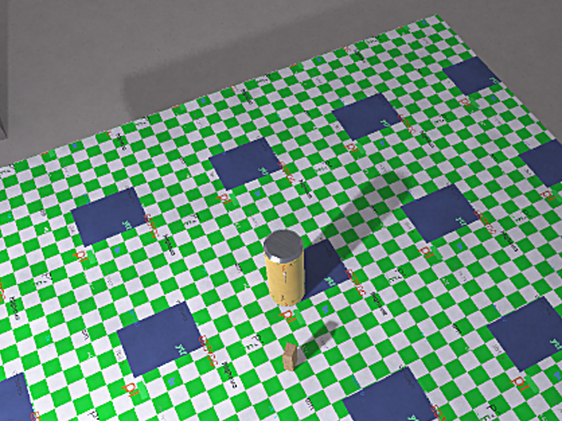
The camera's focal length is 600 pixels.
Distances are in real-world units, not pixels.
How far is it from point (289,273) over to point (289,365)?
126 millimeters.
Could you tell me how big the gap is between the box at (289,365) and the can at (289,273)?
78 millimeters.
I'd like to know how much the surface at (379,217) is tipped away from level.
0 deg.
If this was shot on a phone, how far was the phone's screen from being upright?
54 deg.
